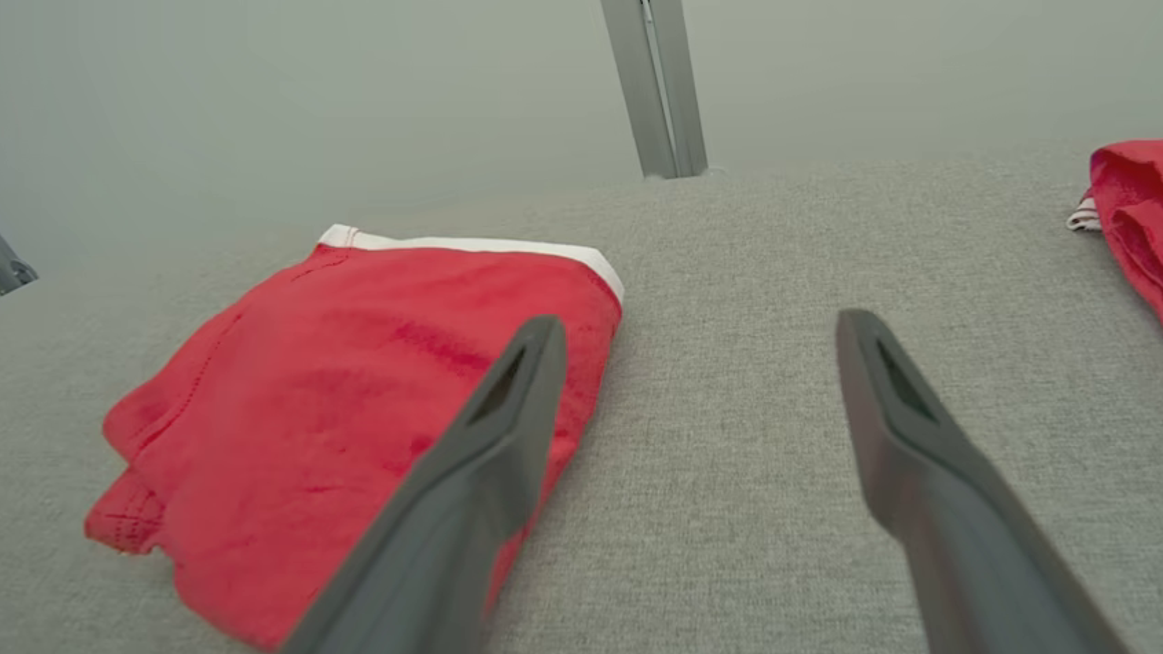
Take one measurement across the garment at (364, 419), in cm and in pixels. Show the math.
Actual size ≈ 17.0 cm
Opposite edges: (175, 563), (590, 249)
Size in the image = sqrt((590 - 175)^2 + (563 - 249)^2) = 520 px
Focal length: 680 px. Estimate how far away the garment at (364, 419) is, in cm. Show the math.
Distance = focal length * actual size / size in the image = 680 * 17.0 / 520 = 22.2 cm
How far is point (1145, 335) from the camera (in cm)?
24.3
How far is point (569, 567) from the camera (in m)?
0.207
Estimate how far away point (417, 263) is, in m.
0.270
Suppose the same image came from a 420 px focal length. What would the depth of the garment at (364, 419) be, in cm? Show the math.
Distance = focal length * actual size / size in the image = 420 * 17.0 / 520 = 13.7 cm
